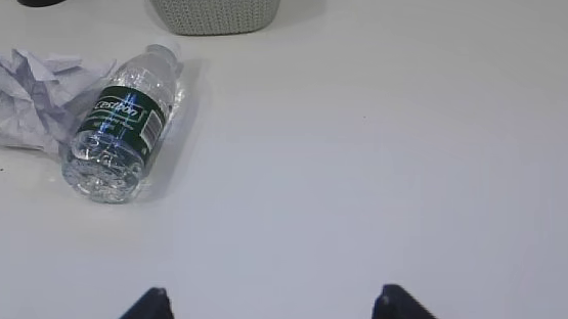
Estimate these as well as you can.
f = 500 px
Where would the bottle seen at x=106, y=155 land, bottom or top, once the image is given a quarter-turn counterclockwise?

bottom

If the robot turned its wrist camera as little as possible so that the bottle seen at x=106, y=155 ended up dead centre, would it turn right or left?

left

